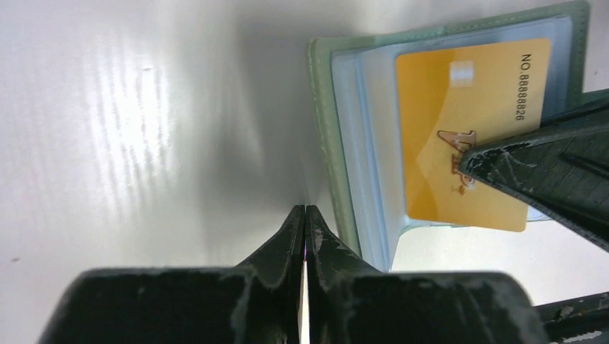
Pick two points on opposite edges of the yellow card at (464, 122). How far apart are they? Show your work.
Actual size ~ 7.9 cm
Edge pixels: (453, 223), (474, 45)
Size in the image = sqrt((474 - 453)**2 + (223 - 45)**2) = 179 px
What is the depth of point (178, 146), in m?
0.128
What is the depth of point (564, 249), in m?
0.226
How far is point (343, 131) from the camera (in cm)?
13.3
